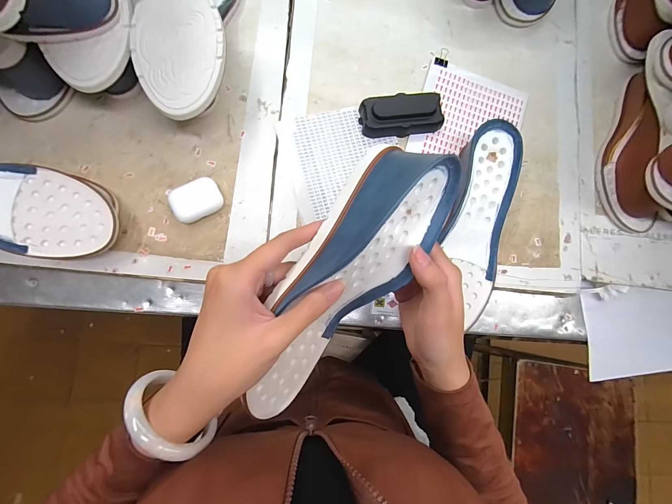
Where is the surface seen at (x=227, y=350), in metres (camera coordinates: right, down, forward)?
(-0.070, 0.064, 0.196)

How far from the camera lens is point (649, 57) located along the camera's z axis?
40.6 centimetres

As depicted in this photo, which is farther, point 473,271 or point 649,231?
point 649,231

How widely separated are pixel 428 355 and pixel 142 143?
16.06 inches

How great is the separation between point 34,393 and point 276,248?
1411 millimetres

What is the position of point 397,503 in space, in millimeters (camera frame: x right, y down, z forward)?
(39, 159, 192)

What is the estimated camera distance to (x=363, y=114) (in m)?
0.400

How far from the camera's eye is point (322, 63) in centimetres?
41.4

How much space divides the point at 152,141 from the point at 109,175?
0.067 meters

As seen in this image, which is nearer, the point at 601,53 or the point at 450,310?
the point at 450,310

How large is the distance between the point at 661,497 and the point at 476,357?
3.021 ft

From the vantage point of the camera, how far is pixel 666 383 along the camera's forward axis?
1270 millimetres

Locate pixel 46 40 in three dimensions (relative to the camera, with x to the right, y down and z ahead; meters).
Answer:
(-0.294, -0.215, 0.307)

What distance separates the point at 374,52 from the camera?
0.422 meters

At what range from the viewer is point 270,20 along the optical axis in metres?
0.412

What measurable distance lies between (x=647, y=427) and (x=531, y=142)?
1.525 meters

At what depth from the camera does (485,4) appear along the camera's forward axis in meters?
0.454

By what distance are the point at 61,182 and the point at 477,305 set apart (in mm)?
509

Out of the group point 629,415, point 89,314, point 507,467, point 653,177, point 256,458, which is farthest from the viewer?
point 89,314

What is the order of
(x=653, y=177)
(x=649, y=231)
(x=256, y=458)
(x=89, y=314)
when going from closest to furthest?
(x=256, y=458) < (x=653, y=177) < (x=649, y=231) < (x=89, y=314)

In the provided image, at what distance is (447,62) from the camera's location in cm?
42.4

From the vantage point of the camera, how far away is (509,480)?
298 mm

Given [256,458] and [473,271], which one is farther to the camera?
[473,271]
